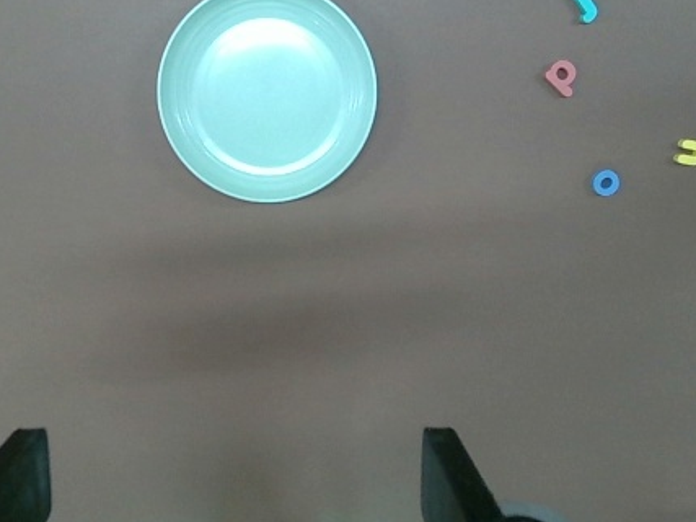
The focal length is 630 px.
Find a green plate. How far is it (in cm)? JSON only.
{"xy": [268, 90], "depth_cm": 58.3}
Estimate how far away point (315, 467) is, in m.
0.667
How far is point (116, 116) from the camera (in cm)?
59.8
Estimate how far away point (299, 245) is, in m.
0.620
